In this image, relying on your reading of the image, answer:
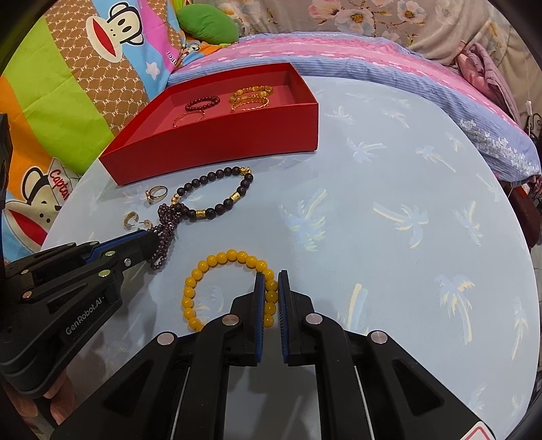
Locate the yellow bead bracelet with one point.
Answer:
[216,260]

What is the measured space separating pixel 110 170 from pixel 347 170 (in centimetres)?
25.5

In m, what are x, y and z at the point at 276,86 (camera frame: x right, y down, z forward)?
(0.008, -0.258, 0.323)

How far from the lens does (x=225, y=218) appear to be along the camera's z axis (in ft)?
0.53

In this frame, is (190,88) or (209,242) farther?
(190,88)

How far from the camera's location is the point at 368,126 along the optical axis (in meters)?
0.22

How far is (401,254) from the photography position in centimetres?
12.5

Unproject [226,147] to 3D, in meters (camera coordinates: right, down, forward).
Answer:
(-0.042, -0.075, 0.182)

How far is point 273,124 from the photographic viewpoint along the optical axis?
0.17 metres

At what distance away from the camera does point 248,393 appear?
90mm

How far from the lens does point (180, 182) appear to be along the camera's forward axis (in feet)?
0.64

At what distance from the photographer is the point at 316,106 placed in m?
0.15

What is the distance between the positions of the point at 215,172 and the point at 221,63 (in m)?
0.45

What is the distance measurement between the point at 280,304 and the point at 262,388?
0.05m

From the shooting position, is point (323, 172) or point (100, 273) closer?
point (100, 273)

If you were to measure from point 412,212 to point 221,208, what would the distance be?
0.507ft

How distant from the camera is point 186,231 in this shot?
159 millimetres

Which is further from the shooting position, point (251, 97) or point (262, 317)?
point (251, 97)
